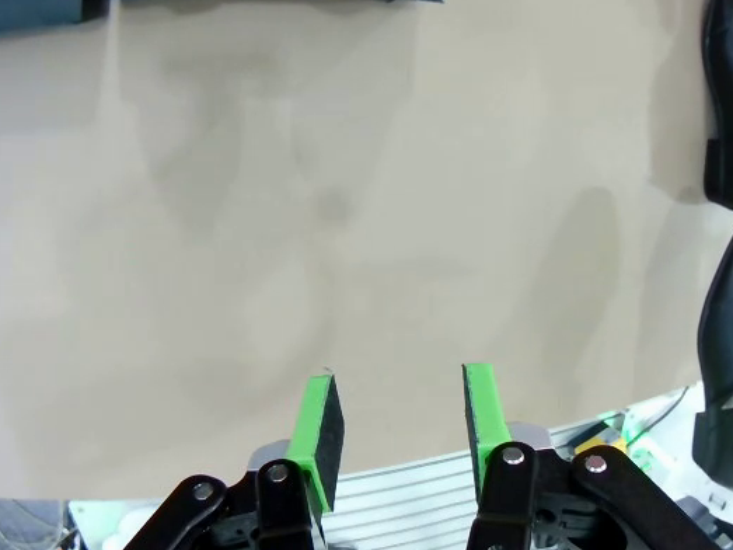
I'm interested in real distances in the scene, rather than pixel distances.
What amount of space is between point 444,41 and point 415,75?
38 mm

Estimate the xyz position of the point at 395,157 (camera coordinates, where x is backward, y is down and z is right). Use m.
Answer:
(-0.387, -0.091, 0.022)

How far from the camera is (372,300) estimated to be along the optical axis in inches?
16.44

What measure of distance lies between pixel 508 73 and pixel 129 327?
368 mm

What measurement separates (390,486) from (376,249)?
40.0cm

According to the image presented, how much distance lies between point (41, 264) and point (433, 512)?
2.017 ft

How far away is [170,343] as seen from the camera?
38.3cm

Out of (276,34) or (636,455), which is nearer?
(276,34)

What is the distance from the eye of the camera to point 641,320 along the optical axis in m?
0.51

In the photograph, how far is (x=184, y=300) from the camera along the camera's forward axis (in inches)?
14.81

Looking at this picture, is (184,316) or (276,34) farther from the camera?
(184,316)

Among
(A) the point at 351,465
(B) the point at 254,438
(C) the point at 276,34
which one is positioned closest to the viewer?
(C) the point at 276,34

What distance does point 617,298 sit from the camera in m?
0.49

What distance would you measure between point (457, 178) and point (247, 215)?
0.17 metres

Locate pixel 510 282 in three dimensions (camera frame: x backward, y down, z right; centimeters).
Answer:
(-44.8, 0.7, 13.0)

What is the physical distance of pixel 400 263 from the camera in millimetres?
414

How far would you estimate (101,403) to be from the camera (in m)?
0.38

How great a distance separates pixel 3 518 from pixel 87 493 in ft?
4.95

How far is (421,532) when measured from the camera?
70.3 centimetres

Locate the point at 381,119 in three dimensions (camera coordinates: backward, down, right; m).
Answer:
(-0.375, -0.118, 0.011)

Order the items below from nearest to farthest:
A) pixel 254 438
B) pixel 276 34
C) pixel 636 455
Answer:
pixel 276 34 < pixel 254 438 < pixel 636 455

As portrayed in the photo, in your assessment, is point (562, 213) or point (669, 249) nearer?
point (562, 213)

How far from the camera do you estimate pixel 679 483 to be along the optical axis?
26.64 inches
